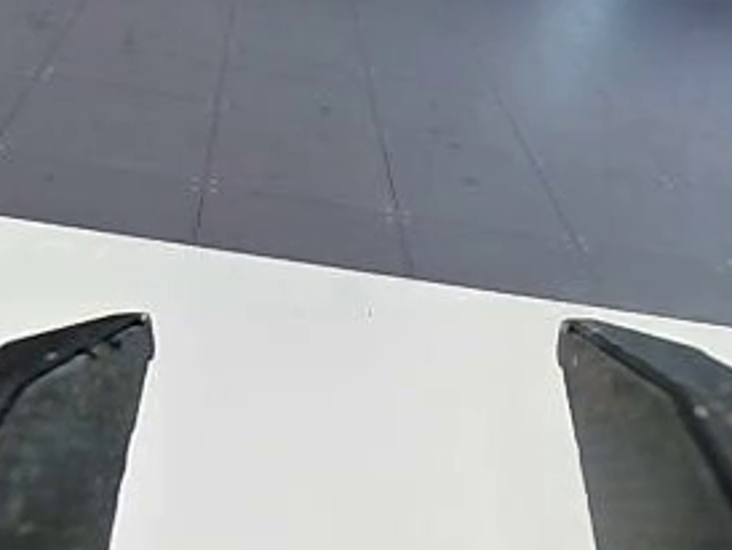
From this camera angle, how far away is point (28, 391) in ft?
0.23

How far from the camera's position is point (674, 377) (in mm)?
73

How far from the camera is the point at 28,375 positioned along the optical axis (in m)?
0.07

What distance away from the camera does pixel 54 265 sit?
15.71 inches

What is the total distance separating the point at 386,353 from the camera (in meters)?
0.40

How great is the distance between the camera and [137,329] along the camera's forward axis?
9.5cm
